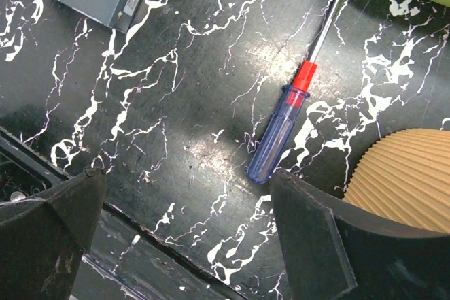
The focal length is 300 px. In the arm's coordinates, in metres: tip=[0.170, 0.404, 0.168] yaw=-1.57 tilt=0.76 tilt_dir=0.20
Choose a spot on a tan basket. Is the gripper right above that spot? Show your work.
Tan basket: at (419, 184)
Going straight down, the gripper lands at: (218, 137)
Error right in the image ≈ 0.137 m
Error up in the image ≈ -0.014 m
Image right, in the arm's axes = (cos(yaw), sin(yaw)) = (cos(-1.57), sin(-1.57)) = (0.001, -1.000)
Image up, in the arm's axes = (-sin(yaw), cos(yaw)) = (1.000, 0.001)
Move = error right * image right + error up * image up = 0.137 * (0.001, -1.000) + (-0.014) * (1.000, 0.001) = (-0.014, -0.137) m
New position = tip + move = (0.170, 0.404) + (-0.014, -0.137) = (0.156, 0.267) m
Length of the move = sqrt((-0.014)^2 + (-0.137)^2) = 0.138 m
Lined up (within 0.02 m)? 0.138 >= 0.02, so no
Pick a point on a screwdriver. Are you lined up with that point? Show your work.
Screwdriver: at (267, 155)
Going straight down, the gripper lands at: (218, 137)
Error right in the image ≈ 0.047 m
Error up in the image ≈ -0.013 m
Image right, in the arm's axes = (cos(yaw), sin(yaw)) = (cos(-1.57), sin(-1.57)) = (0.001, -1.000)
Image up, in the arm's axes = (-sin(yaw), cos(yaw)) = (1.000, 0.001)
Move = error right * image right + error up * image up = 0.047 * (0.001, -1.000) + (-0.013) * (1.000, 0.001) = (-0.013, -0.047) m
New position = tip + move = (0.170, 0.404) + (-0.013, -0.047) = (0.157, 0.357) m
Length of the move = sqrt((-0.013)^2 + (-0.047)^2) = 0.049 m
Lined up (within 0.02 m)? 0.049 >= 0.02, so no
